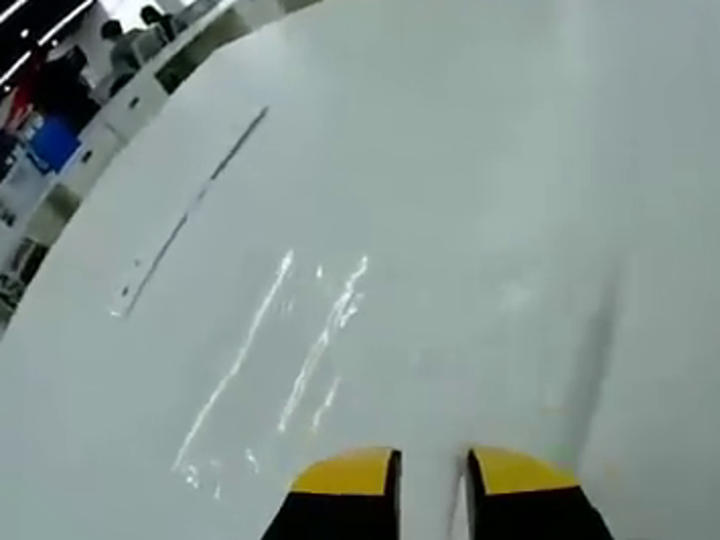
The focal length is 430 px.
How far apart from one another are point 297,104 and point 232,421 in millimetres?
350

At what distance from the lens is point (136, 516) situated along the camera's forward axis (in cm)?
22.3

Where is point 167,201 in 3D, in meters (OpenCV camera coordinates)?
(-0.239, -0.079, 0.486)

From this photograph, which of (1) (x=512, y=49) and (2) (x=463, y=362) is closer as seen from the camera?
(2) (x=463, y=362)

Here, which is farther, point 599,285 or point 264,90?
point 264,90

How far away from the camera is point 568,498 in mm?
72

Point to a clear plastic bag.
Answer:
(311, 360)

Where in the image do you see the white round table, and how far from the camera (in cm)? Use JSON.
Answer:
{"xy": [635, 108], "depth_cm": 21.0}

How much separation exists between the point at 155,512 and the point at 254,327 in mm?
142

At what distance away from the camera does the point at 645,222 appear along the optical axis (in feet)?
0.556

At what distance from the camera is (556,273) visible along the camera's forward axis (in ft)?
0.600

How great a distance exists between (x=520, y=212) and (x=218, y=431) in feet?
0.692

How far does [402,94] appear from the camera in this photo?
35.1 centimetres

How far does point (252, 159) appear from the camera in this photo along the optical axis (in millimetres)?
421

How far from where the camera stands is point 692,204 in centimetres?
16.0

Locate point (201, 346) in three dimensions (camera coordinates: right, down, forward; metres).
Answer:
(-0.112, 0.053, 0.284)

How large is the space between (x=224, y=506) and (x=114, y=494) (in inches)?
4.82

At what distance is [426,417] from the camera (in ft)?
0.577

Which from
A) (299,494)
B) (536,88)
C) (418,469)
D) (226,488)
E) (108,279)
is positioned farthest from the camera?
(108,279)
